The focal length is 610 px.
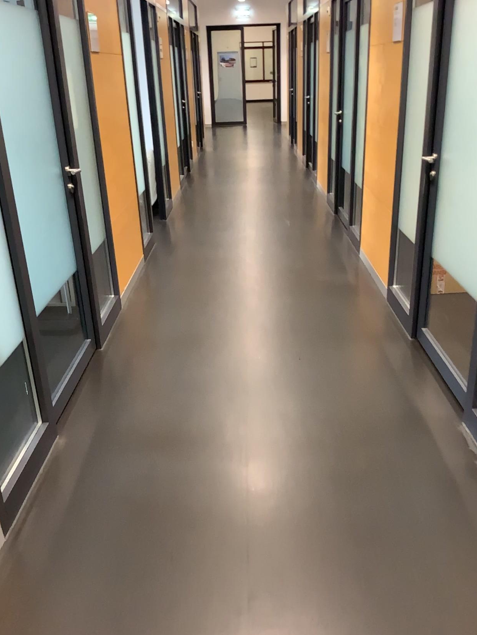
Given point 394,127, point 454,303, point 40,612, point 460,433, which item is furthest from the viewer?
point 454,303

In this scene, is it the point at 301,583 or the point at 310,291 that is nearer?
the point at 301,583

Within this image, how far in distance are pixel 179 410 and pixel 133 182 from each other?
8.11 ft

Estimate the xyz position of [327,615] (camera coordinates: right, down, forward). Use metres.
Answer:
(0.26, 0.86, 1.76)

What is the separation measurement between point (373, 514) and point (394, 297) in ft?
6.86

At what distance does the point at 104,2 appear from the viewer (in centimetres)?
371

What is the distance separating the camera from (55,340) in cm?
328

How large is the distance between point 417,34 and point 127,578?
3.12 metres

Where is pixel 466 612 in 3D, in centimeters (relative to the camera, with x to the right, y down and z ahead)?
(66, 85, 175)

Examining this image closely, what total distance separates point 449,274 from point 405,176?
2.96 feet

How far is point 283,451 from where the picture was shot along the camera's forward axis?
8.36 ft

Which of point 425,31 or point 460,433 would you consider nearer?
point 460,433

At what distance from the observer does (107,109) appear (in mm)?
3901

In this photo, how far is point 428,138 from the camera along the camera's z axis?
3.56 metres

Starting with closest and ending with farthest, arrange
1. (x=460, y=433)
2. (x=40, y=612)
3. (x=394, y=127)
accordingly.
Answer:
(x=40, y=612)
(x=460, y=433)
(x=394, y=127)

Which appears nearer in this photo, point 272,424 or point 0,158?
point 0,158

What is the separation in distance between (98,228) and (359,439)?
2.02 meters

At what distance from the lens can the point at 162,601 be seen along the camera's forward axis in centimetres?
184

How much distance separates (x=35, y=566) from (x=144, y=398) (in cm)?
111

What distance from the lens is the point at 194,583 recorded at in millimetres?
1896

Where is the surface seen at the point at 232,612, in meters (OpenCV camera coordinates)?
(-0.02, 0.86, 1.79)

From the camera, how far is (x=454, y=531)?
2.06 metres

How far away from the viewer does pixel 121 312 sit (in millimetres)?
4107
